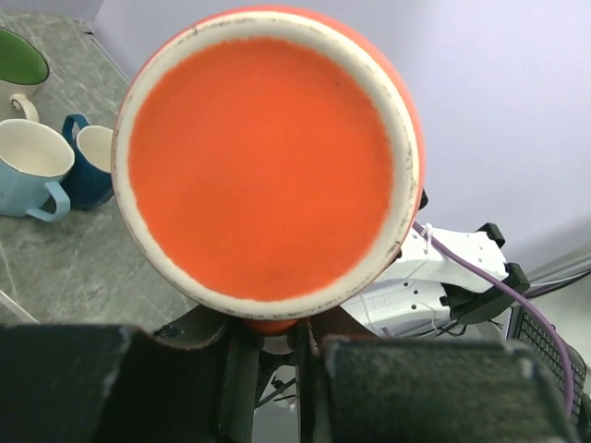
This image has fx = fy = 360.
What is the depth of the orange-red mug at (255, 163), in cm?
7.7
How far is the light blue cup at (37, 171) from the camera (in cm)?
44.0
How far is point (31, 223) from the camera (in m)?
0.48
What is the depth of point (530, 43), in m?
0.59
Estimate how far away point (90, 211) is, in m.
0.55
